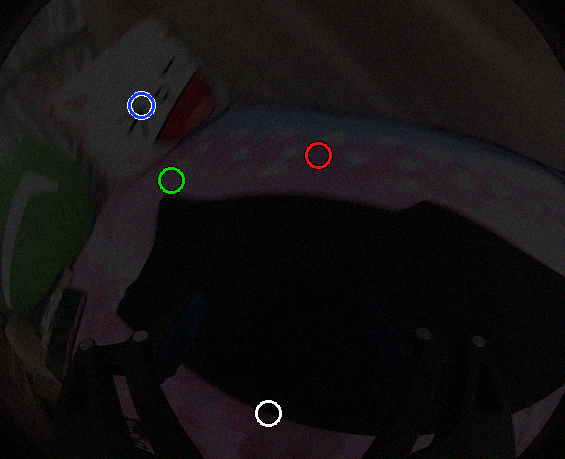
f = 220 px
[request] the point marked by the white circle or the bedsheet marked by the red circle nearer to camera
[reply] point marked by the white circle
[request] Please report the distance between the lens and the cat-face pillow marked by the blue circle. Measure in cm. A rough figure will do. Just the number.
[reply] 31
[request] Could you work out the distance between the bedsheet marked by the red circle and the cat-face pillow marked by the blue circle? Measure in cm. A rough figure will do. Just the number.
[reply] 36
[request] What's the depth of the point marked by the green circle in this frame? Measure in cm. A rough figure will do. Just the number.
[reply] 36
